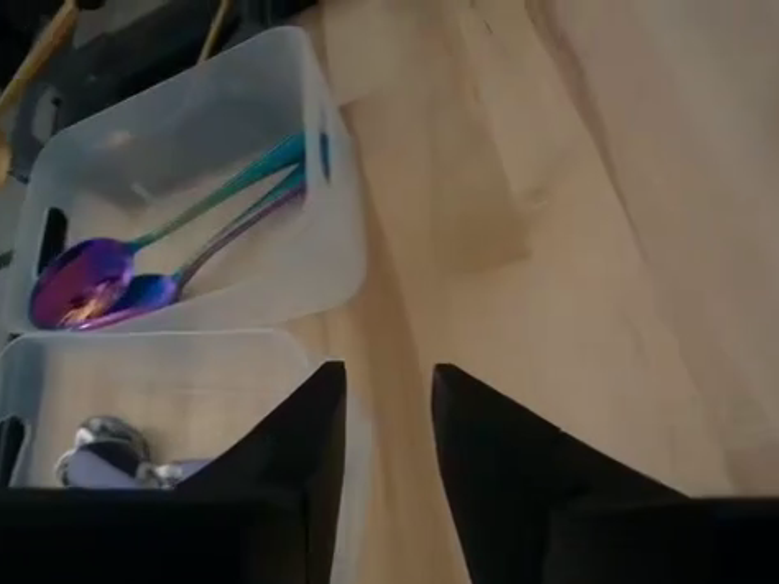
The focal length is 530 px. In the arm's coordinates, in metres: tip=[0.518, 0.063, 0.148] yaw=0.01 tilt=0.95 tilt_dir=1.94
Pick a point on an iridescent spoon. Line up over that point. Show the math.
Iridescent spoon: at (84, 280)
Where the gripper would land: (525, 499)
Error right in the picture ≈ -0.213 m
Error up in the picture ≈ 0.122 m
Picture right, in the arm's axes = (cos(yaw), sin(yaw)) = (cos(0.01), sin(0.01)) = (1.000, 0.010)
Picture up, in the arm's axes = (-sin(yaw), cos(yaw)) = (-0.010, 1.000)
Move = error right * picture right + error up * picture up = -0.213 * (1.000, 0.010) + 0.122 * (-0.010, 1.000) = (-0.214, 0.120) m
Target = tip + move = (0.518, 0.063) + (-0.214, 0.120) = (0.304, 0.183) m
Distance to move = sqrt((-0.214)^2 + 0.120^2) = 0.245 m
Lined up before moving (within 0.02 m)? 0.245 >= 0.02, so no
